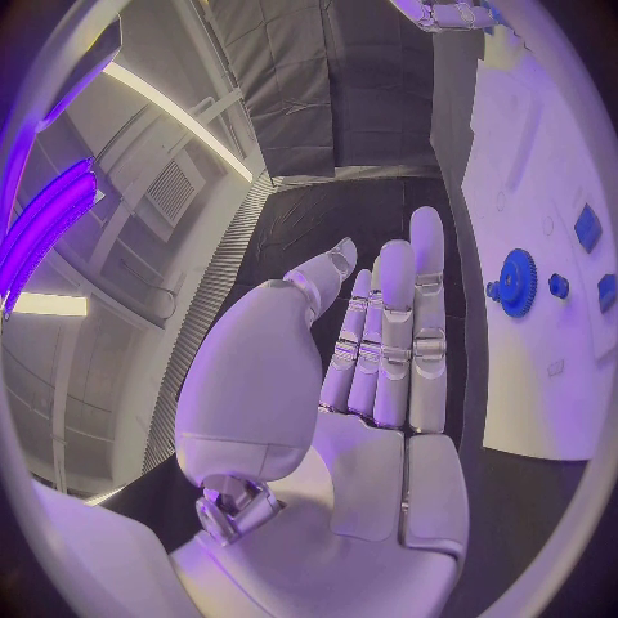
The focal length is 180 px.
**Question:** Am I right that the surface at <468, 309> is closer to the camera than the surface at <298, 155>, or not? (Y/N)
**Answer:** Y

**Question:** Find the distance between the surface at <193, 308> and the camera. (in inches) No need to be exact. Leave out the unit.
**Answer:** 45

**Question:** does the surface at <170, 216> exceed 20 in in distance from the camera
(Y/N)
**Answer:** Y

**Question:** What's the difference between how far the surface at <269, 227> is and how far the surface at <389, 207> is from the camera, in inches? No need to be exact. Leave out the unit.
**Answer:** 12

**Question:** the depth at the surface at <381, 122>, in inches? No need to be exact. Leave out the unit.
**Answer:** 30

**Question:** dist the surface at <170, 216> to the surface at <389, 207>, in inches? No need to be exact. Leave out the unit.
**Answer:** 73

